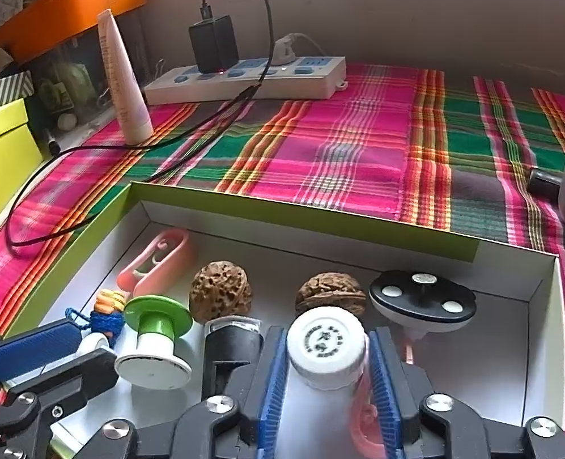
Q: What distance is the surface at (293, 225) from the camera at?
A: About 0.172 m
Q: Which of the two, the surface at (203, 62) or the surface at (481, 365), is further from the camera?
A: The surface at (203, 62)
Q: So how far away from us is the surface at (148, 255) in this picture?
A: About 0.186 m
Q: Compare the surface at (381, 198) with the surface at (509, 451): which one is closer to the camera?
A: The surface at (509, 451)
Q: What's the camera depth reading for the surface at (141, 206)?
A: About 0.219 m
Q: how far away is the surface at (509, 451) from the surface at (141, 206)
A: About 0.228 m
